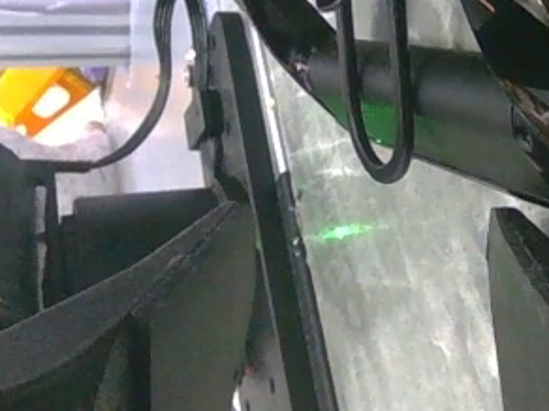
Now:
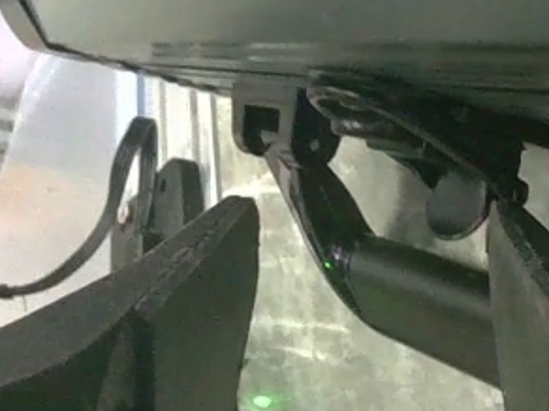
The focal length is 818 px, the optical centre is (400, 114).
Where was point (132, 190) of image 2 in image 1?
[185, 52]
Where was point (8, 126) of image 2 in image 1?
[126, 30]
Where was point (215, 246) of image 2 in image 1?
on the gripper
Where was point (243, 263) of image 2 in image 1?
on the gripper
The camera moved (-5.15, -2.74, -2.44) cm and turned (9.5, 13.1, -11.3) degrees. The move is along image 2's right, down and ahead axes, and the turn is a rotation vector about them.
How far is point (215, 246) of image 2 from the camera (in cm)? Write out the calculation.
In image 1: it moves with the camera, so can't triangulate
Depth ≈ 11.5 cm
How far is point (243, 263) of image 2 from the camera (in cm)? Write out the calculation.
In image 1: it moves with the camera, so can't triangulate
Depth ≈ 13.2 cm
